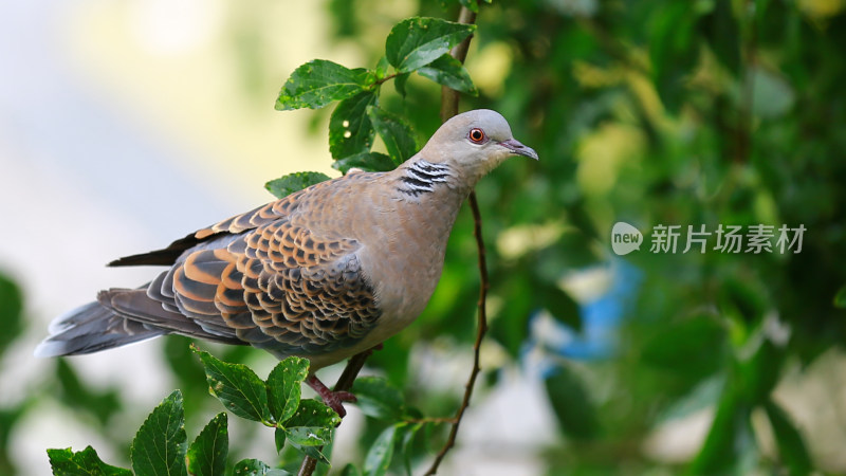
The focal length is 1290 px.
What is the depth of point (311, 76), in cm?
70.7
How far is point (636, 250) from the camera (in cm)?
109.0
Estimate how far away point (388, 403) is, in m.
0.80
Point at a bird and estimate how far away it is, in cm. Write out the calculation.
Position in the image: (306, 261)
Opposite edges: (35, 354), (534, 156)
Span in pixels = √((534 − 35)² + (354 − 156)²) = 537 px
Actual span ≈ 31.0 cm
Distance = focal length × actual span / span in pixels = 1290 × 31.0 / 537 = 74.5 cm
